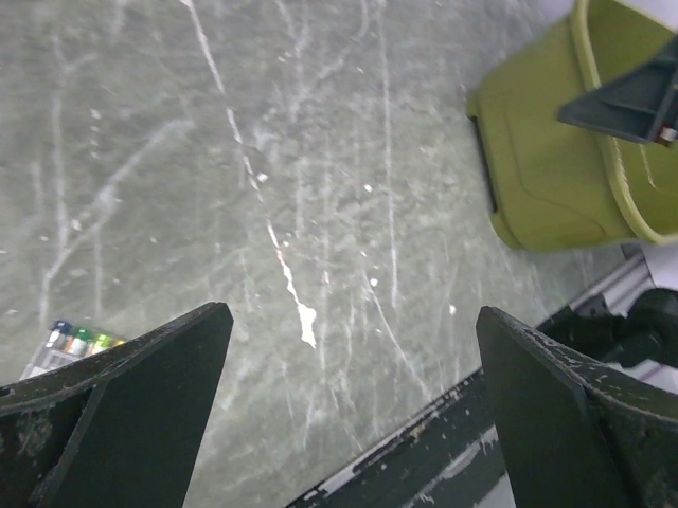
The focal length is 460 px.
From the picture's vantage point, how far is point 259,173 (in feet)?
1.300

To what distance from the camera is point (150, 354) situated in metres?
0.100

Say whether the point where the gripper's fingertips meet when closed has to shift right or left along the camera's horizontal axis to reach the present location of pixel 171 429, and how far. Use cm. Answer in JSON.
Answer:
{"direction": "left", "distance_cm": 4.3}

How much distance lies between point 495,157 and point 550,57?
0.124 metres

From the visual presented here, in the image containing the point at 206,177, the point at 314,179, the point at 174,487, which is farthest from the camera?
the point at 314,179

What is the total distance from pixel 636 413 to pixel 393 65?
1.672 ft

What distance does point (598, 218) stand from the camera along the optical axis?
1.467 feet

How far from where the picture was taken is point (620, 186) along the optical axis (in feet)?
1.343

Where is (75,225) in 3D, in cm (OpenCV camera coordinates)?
(-17.5, -1.9, 31.6)

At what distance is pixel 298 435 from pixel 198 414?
0.866ft

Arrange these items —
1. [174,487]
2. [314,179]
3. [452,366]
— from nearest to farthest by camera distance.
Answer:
[174,487]
[314,179]
[452,366]

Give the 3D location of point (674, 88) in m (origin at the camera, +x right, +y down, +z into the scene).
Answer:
(0.259, -0.129, 0.334)

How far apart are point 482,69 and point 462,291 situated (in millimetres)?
314

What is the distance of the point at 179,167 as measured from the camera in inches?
14.20

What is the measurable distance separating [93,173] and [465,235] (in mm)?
375

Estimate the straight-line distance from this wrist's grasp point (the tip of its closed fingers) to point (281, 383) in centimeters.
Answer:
24.4

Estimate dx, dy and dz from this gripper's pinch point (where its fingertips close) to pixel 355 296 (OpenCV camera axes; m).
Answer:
(0.012, 0.022, 0.277)

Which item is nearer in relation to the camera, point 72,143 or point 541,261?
point 72,143

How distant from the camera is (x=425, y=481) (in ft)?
1.398

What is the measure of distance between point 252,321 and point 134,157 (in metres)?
0.151

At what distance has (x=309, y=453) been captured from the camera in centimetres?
37.4

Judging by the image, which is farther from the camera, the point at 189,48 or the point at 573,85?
the point at 573,85

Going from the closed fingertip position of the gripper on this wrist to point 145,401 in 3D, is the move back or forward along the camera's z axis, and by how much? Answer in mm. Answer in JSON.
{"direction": "back", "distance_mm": 52}

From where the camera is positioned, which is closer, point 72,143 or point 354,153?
point 72,143

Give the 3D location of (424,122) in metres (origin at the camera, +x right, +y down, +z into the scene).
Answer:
(0.099, -0.152, 0.522)

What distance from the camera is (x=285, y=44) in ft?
1.433

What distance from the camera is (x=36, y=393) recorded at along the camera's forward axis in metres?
0.078
